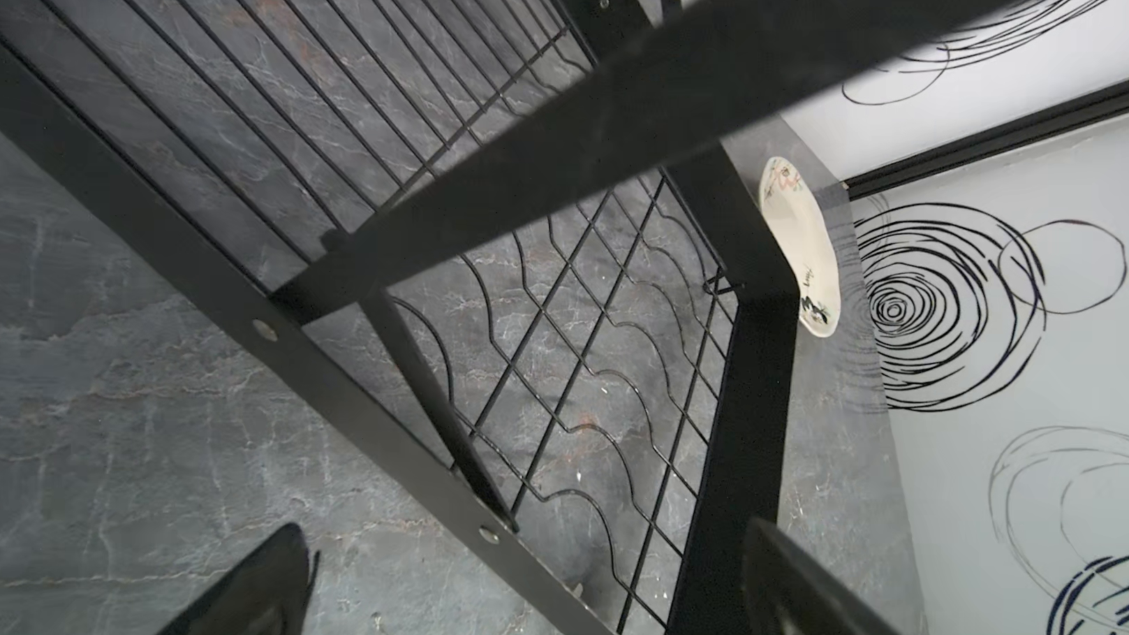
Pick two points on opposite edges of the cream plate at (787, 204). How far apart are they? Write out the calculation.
Actual size: about 20.0 cm
Opposite edges: (771, 158), (833, 331)
Size in the image = sqrt((833 - 771)^2 + (331 - 158)^2) = 184 px
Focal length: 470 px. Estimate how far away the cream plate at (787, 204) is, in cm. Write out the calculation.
Distance from the camera = focal length * actual size / size in the image = 470 * 20.0 / 184 = 51.1 cm
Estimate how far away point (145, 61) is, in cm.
17.4
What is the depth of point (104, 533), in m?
0.142
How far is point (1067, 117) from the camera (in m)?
0.643
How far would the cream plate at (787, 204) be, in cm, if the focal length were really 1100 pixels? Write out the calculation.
Distance from the camera = focal length * actual size / size in the image = 1100 * 20.0 / 184 = 119.6 cm
